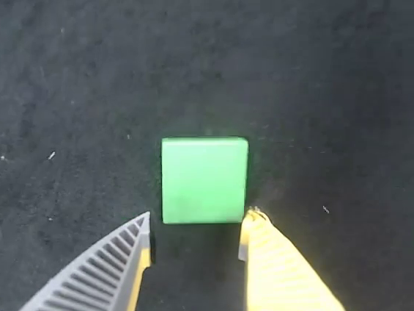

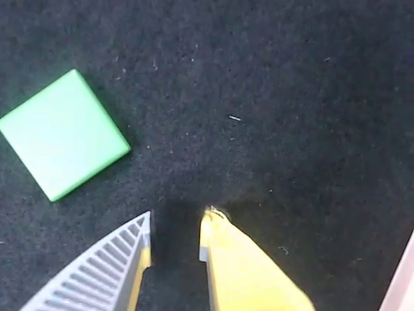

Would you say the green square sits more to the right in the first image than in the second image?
yes
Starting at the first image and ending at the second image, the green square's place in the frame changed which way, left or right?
left
